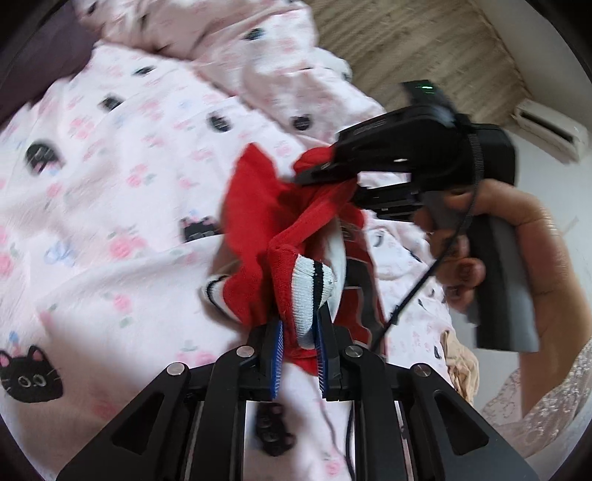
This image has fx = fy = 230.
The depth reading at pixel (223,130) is 23.3 cm.
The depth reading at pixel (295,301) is 10.7 cm.
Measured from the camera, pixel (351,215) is 21.6 cm away.
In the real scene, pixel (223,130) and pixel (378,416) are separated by 28.5 cm, point to point.
